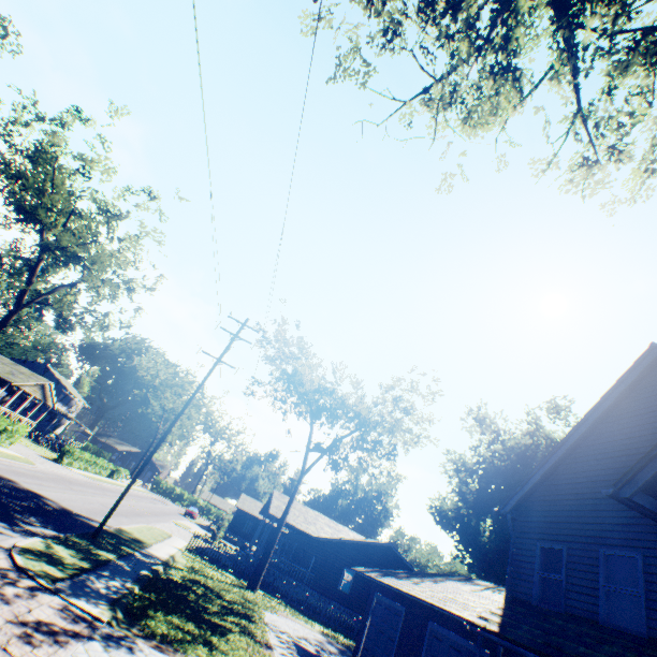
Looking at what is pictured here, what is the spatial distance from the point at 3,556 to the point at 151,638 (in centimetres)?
418

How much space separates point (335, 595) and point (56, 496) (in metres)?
21.5

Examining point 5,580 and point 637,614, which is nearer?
point 5,580

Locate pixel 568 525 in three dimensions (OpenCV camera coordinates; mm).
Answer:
(6785, 5578, 9561)

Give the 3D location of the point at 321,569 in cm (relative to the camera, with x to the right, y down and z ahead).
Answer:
(-55, 1978, 2781)

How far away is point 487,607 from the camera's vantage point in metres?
11.2

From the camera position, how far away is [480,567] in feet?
108

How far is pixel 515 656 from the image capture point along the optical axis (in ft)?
29.7

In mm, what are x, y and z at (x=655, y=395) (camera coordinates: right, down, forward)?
(8810, 1820, 9158)

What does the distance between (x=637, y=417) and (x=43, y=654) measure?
46.2ft

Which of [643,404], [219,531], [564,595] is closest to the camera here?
[564,595]

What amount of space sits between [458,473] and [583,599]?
115 feet

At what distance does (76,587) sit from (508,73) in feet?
53.7

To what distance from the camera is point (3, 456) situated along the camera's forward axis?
21713mm

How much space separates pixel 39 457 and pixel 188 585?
87.8 ft

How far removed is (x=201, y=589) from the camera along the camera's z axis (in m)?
14.7

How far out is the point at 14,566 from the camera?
8230 mm

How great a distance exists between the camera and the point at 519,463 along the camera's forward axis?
3769cm

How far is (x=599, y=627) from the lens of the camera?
24.7 ft

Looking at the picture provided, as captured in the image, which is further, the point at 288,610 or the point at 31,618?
the point at 288,610

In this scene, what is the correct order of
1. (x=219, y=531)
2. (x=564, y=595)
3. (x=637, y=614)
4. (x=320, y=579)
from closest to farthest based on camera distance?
(x=564, y=595), (x=637, y=614), (x=320, y=579), (x=219, y=531)

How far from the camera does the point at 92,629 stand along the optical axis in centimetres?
727
